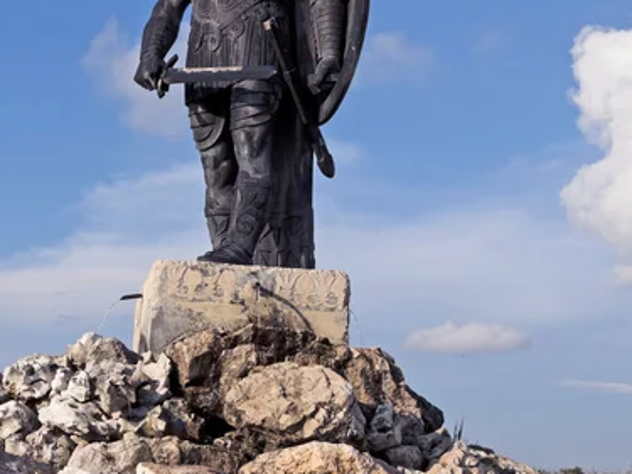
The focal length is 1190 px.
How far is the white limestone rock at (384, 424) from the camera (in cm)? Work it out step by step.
Edge pixels: (384, 403), (384, 451)
Physical size: about 26.9 cm
Apparent size = 451 - 403 = 48 px
Depth = focal length * physical size / apparent size = 1190 * 26.9 / 48 = 666.9 cm
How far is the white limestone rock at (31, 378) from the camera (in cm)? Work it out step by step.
Edge pixels: (2, 373), (56, 373)
Physical size: about 31.2 cm
Apparent size = 56 - 2 = 54 px
Depth = focal length * physical size / apparent size = 1190 * 31.2 / 54 = 687.6 cm
